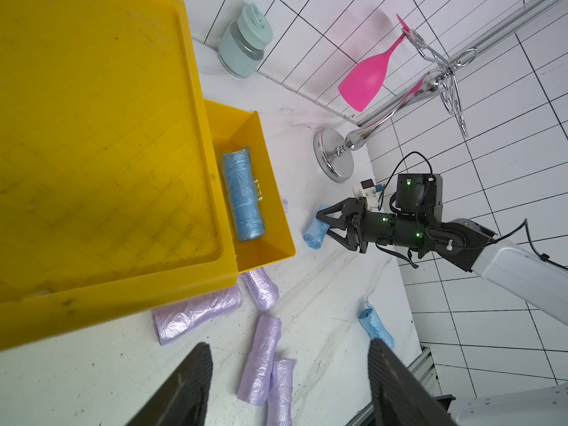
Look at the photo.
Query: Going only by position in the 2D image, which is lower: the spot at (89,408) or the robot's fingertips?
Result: the spot at (89,408)
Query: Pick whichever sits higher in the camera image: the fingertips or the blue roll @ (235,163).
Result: the blue roll @ (235,163)
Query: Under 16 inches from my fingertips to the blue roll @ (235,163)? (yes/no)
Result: yes
